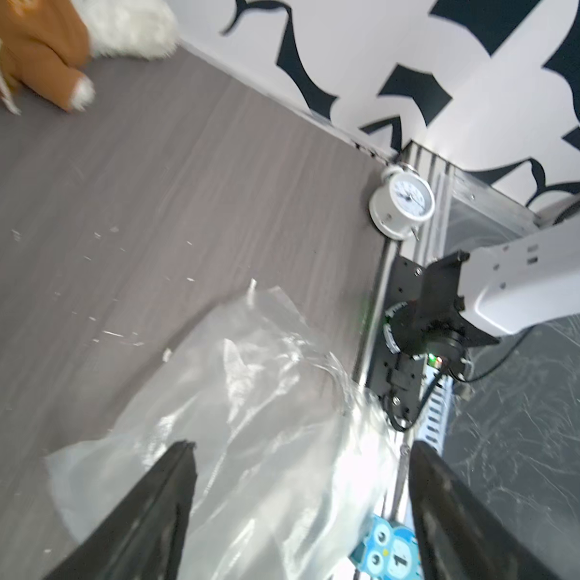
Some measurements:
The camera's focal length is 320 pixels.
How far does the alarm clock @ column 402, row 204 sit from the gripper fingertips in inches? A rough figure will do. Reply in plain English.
Distance from the fingertips to the alarm clock @ column 402, row 204: 17 in.
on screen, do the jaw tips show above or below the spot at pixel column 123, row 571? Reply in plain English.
The jaw tips appear above the spot at pixel column 123, row 571 in the photo.
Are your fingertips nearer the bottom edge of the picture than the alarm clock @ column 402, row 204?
Yes.
